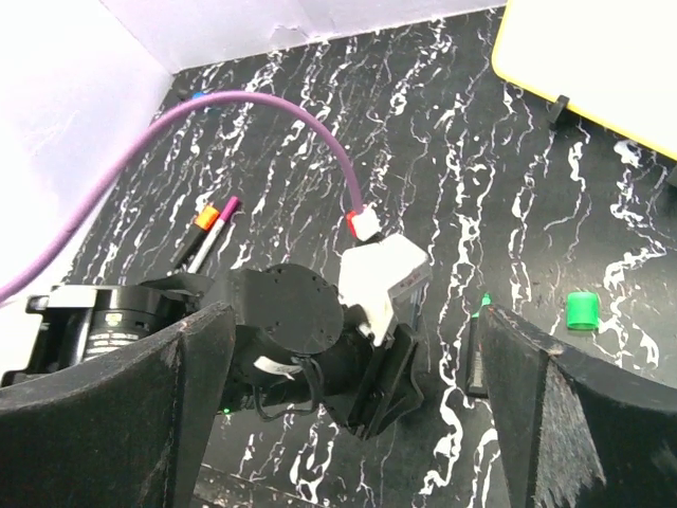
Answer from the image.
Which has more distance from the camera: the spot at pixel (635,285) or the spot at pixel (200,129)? The spot at pixel (200,129)
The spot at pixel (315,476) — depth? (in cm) 45.3 cm
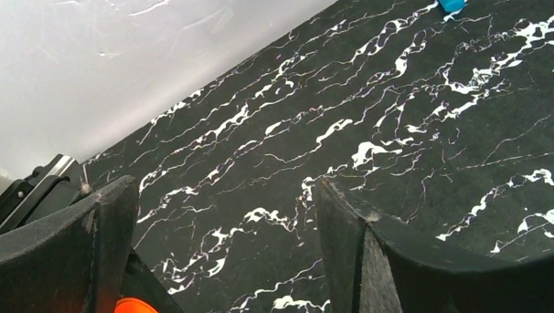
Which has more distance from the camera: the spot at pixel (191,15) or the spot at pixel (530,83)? The spot at pixel (191,15)
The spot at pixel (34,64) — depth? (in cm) 50.3 cm
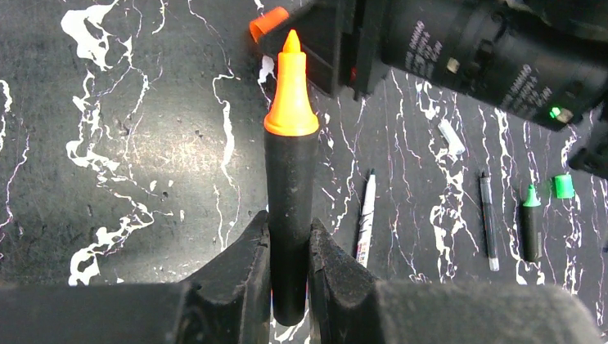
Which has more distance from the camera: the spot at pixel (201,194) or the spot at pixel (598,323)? The spot at pixel (598,323)
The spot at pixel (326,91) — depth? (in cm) 25.0 cm
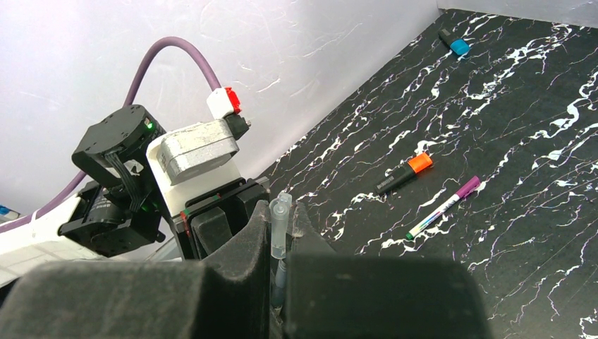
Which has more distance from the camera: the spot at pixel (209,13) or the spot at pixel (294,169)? The spot at pixel (294,169)
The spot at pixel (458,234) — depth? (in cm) 44.1 cm
